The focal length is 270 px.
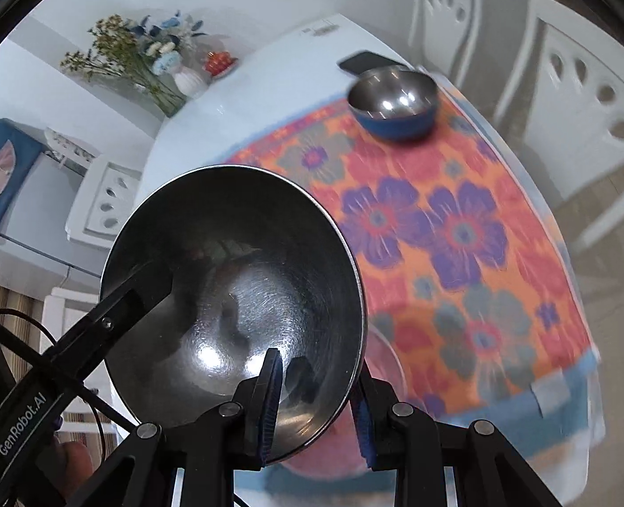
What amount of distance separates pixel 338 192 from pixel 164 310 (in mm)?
254

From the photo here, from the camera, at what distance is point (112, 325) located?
0.089m

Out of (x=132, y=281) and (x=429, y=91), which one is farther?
(x=429, y=91)

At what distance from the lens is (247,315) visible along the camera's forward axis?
15.5 cm

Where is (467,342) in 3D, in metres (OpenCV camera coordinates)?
(0.141, 0.076, 0.209)

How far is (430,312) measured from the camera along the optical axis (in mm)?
234

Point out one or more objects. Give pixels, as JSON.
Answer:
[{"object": "pink dish", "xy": [327, 457]}]

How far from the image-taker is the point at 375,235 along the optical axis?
0.957 feet

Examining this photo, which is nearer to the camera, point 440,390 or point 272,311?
point 272,311

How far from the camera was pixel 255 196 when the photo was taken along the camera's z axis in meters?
0.116

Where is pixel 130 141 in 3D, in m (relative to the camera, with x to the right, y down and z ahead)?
(-0.674, -0.448, 0.804)

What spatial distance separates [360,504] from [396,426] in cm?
23.6

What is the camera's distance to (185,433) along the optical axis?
0.062 meters

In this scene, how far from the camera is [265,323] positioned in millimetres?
154

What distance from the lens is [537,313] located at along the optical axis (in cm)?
18.4

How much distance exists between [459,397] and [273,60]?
0.874 meters

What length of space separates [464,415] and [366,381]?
0.176 meters

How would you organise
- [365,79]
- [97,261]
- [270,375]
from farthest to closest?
[97,261], [365,79], [270,375]
